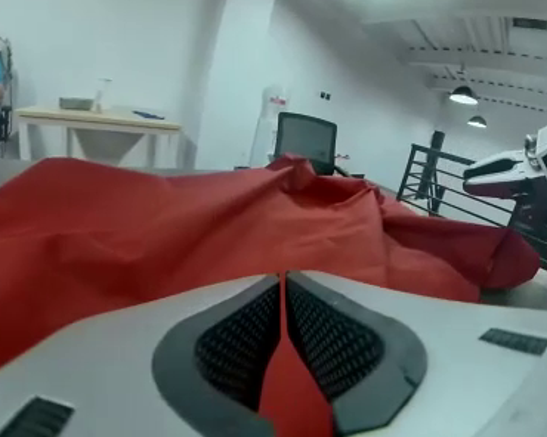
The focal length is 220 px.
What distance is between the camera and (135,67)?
1.624m

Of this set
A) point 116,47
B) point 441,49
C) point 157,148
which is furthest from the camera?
point 441,49

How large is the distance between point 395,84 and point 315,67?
226.5 centimetres

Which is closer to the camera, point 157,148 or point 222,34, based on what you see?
point 222,34

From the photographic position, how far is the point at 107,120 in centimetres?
105.8

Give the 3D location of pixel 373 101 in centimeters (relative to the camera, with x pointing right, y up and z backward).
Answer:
(190.4, 213.4, -355.0)

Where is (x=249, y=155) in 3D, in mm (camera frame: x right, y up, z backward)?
(-320, 795, -2779)

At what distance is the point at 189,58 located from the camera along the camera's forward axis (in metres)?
1.829

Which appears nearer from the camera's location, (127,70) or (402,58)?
(127,70)

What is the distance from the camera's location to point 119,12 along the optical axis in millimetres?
1233

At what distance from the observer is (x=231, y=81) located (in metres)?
2.017

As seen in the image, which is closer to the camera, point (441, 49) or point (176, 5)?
point (176, 5)

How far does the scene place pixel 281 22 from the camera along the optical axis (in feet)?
6.705

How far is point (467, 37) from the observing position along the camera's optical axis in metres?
2.067

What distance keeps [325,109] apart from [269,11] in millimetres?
1740

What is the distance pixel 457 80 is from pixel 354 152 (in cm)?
366.4

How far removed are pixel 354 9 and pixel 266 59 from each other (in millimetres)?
1747

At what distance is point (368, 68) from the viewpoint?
10.180 ft

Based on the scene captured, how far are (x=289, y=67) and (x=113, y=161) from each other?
94.92 inches

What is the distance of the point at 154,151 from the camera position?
7.203 feet

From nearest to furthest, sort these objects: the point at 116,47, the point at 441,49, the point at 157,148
the point at 116,47
the point at 157,148
the point at 441,49

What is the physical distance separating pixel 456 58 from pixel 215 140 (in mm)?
4559

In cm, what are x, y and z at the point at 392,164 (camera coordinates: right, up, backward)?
(290.0, 119.8, -490.2)
